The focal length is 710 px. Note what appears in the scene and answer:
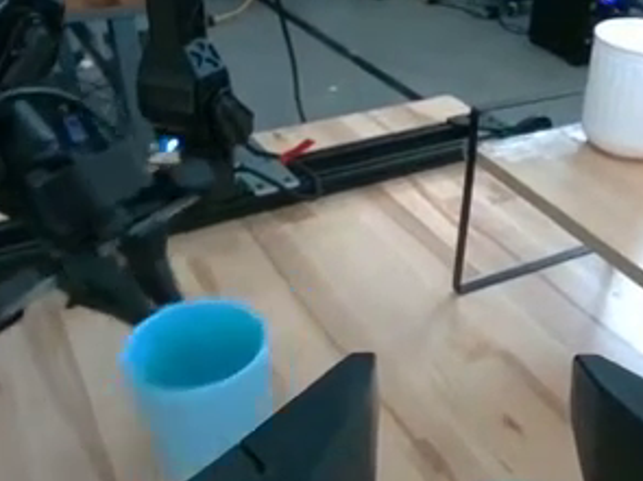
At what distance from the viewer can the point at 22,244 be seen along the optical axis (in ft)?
2.264

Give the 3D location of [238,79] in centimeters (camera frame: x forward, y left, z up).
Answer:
(343.2, 36.8, 75.3)

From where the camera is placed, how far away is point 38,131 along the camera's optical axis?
1.529ft

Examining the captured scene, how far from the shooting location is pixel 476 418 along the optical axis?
19.79 inches

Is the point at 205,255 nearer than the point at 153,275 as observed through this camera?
No

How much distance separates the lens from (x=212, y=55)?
670 millimetres

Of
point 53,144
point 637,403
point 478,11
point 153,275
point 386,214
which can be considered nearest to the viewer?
point 637,403

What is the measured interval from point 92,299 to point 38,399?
10.9 cm

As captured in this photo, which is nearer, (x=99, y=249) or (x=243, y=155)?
(x=99, y=249)

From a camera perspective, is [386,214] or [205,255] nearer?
[205,255]

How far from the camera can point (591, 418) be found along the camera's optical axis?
0.307 ft

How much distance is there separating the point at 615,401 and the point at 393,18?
4.301m

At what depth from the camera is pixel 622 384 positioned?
0.287 ft

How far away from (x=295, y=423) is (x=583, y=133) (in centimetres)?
55.1

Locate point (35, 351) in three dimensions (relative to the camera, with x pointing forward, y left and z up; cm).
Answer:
(59.1, 22.1, -8.8)

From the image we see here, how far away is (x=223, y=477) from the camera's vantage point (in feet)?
0.218

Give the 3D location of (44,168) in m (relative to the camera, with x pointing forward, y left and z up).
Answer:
(0.469, 0.168, 0.044)

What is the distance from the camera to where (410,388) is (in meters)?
0.534

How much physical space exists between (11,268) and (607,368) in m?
0.662

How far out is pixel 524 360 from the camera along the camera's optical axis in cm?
55.3

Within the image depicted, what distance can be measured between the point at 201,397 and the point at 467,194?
278 millimetres

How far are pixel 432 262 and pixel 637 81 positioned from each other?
26.0cm

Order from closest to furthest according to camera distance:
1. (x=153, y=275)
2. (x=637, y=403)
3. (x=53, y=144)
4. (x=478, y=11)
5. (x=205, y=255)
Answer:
(x=637, y=403) < (x=53, y=144) < (x=153, y=275) < (x=205, y=255) < (x=478, y=11)
